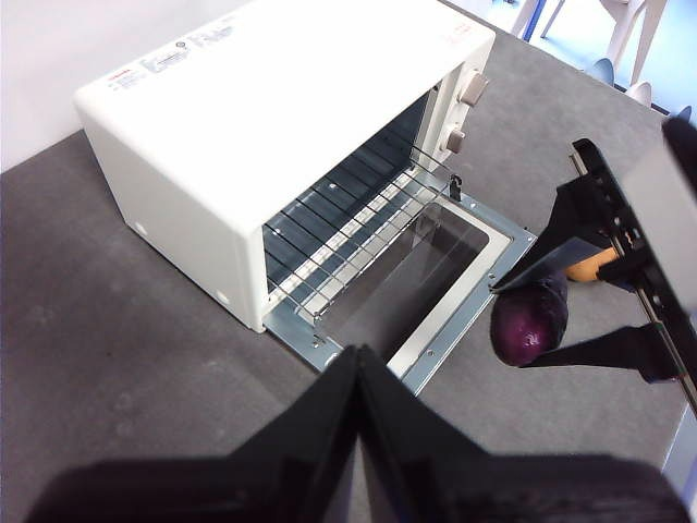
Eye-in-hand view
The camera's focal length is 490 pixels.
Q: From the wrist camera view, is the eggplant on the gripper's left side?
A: no
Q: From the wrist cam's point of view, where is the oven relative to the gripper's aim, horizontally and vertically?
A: left: 9.8 cm, up: 5.4 cm
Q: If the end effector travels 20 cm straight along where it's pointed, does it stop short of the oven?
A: yes
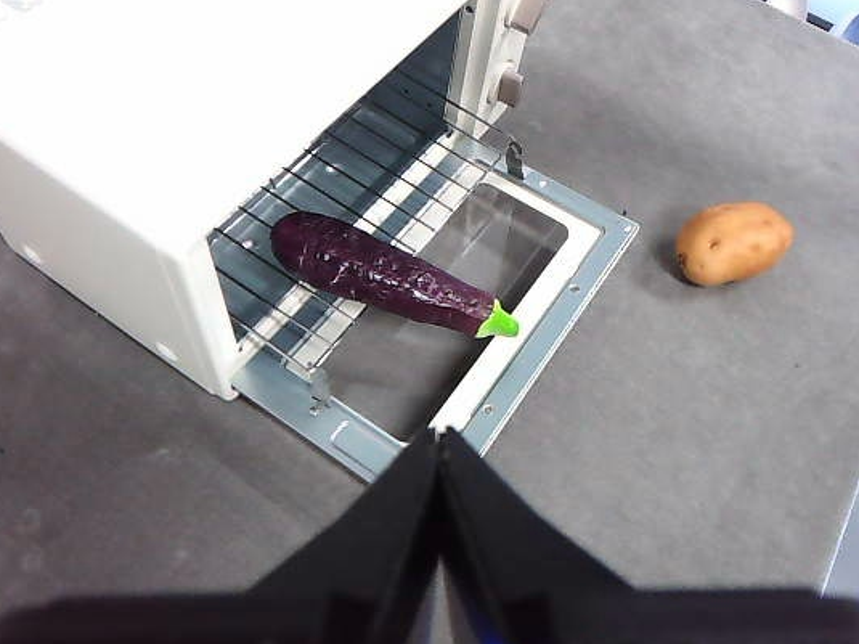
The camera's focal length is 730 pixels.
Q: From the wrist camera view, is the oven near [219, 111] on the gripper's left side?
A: yes
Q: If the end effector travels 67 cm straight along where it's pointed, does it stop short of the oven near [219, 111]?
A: no
